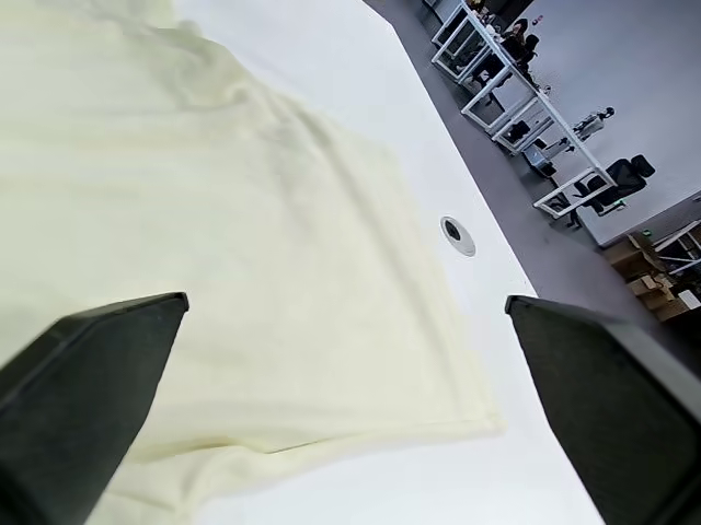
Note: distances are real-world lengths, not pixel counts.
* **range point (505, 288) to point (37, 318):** 41.3 centimeters
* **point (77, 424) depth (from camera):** 5.7 centimeters
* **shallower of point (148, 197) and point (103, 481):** Point (103, 481)
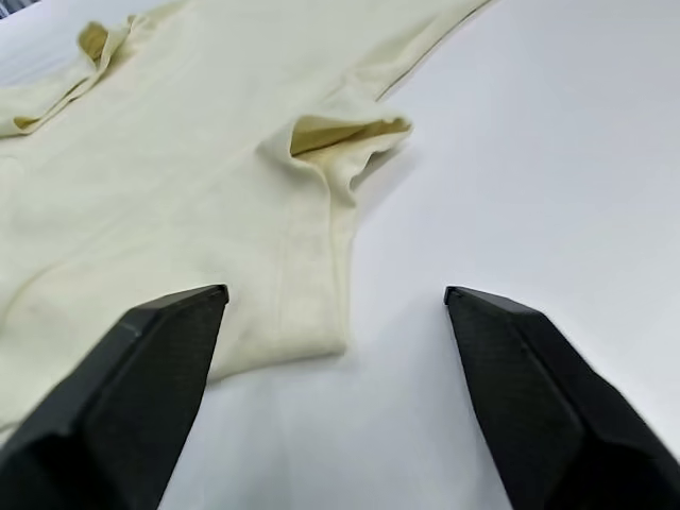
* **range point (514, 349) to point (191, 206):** 14.2 centimeters
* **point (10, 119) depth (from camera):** 24.2 centimeters
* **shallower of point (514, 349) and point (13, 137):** Point (514, 349)
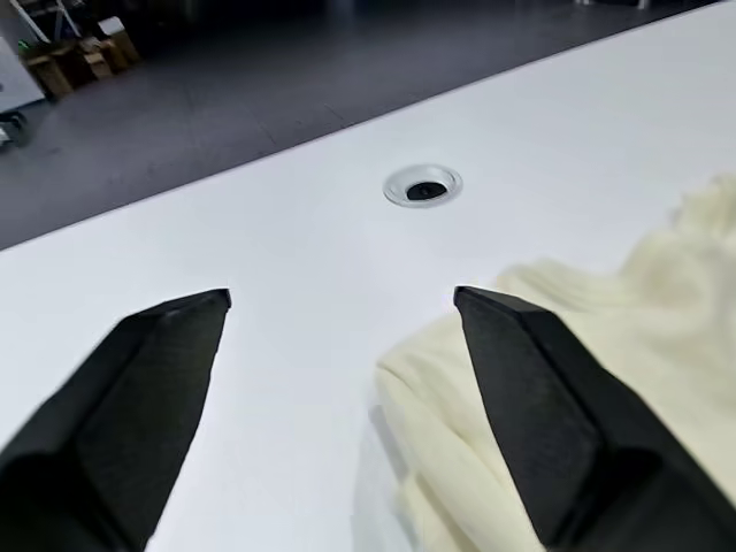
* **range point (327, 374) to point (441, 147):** 26.4 centimeters
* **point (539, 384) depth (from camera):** 6.2 centimeters
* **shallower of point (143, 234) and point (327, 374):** Point (327, 374)
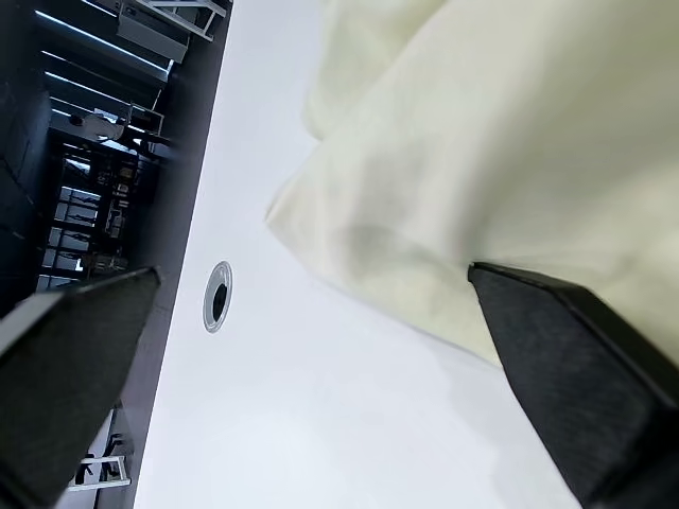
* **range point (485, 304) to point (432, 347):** 4.2 centimeters
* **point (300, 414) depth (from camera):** 18.7 centimeters
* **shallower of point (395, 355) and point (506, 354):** Point (506, 354)
